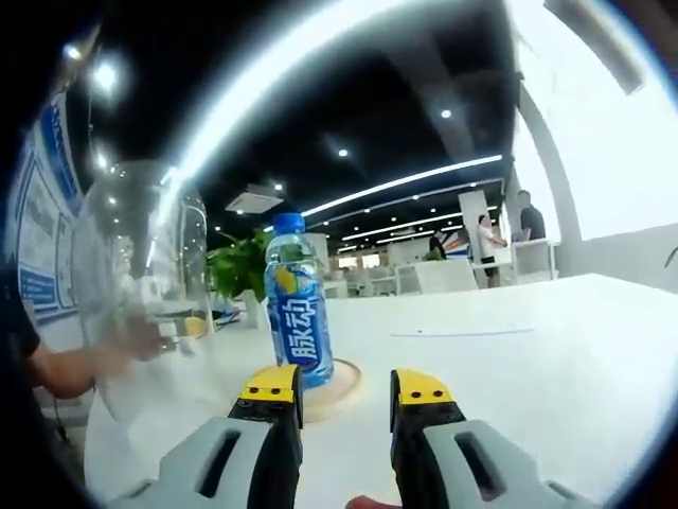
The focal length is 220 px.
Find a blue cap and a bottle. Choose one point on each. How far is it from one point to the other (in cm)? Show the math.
Blue cap: at (286, 223), depth ≈ 25.1 cm
Bottle: at (298, 315), depth ≈ 23.0 cm
Gap in the image plane ≈ 10.4 cm
Depth gap = 25.1 - 23.0 = 2.1 cm
Total distance = sqrt(gap in the image plane^2 + depth gap^2) = sqrt(10.4^2 + 2.1^2) = 10.6 cm
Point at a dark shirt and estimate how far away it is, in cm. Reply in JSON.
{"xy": [531, 216], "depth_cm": 226.6}
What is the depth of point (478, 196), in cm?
434.8
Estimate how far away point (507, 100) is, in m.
1.89
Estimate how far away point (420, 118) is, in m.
2.49
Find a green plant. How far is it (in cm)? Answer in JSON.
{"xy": [236, 265], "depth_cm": 56.8}
